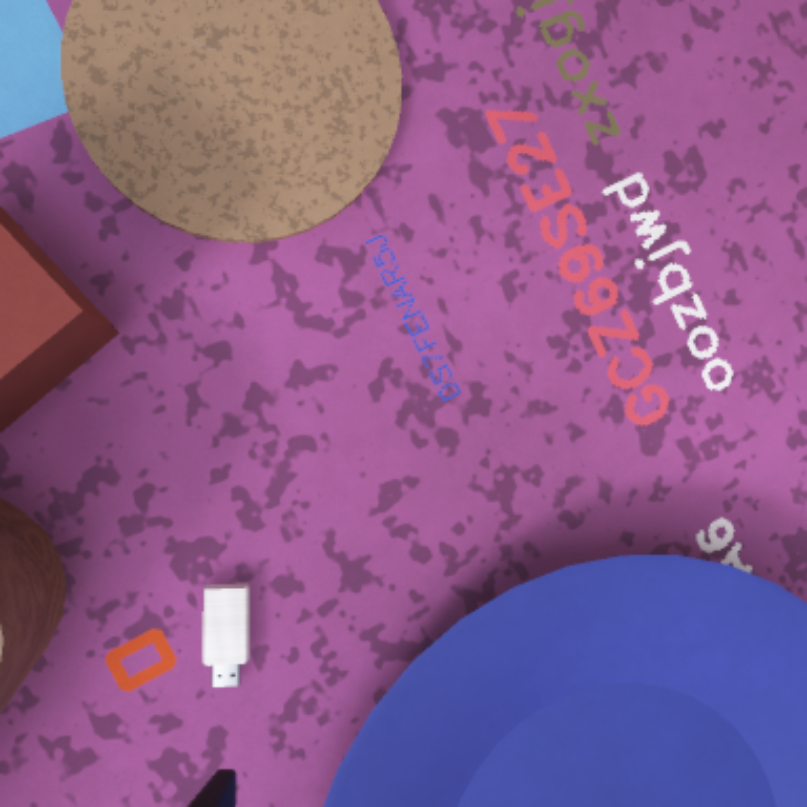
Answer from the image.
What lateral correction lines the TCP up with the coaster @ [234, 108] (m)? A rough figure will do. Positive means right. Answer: -0.07
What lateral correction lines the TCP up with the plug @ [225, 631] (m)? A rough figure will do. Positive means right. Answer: -0.07
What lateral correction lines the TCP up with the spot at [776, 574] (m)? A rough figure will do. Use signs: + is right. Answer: 0.10
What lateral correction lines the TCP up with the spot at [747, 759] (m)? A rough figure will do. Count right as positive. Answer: 0.09
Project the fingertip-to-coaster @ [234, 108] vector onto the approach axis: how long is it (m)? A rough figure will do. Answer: 0.13
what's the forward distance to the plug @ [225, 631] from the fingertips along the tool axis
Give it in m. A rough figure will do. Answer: 0.13
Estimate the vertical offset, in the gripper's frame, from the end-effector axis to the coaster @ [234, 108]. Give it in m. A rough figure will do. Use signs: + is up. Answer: 0.13
